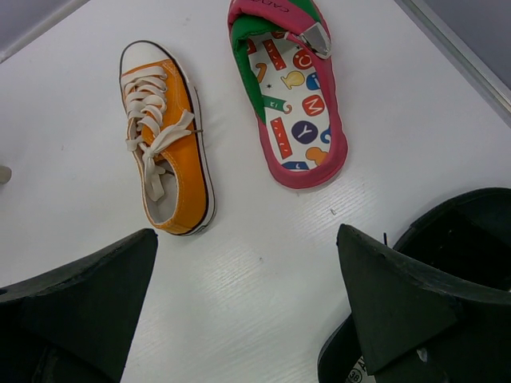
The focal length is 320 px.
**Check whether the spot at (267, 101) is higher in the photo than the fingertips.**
yes

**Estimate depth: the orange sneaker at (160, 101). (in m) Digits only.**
0.338

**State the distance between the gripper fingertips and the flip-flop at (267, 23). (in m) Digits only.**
0.234

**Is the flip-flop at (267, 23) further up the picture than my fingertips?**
yes

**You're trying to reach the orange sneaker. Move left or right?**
left

